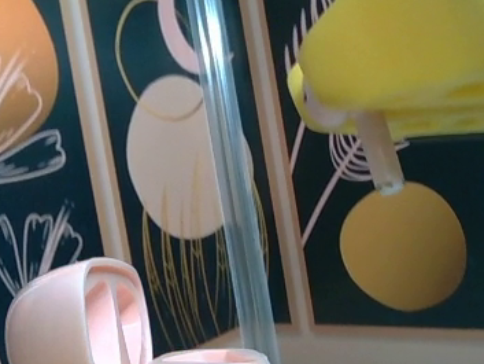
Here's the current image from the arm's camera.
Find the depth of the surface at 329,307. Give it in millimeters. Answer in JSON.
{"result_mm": 838}

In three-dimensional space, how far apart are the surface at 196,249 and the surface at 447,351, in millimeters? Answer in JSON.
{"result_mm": 384}

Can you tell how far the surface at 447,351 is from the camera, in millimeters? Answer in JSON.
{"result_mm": 736}

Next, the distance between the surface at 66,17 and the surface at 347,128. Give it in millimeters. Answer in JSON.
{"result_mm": 657}

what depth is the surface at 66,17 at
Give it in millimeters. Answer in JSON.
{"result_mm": 700}

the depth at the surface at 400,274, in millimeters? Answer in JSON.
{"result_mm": 770}

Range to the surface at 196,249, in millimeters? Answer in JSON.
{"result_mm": 835}

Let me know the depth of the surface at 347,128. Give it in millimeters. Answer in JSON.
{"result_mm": 126}

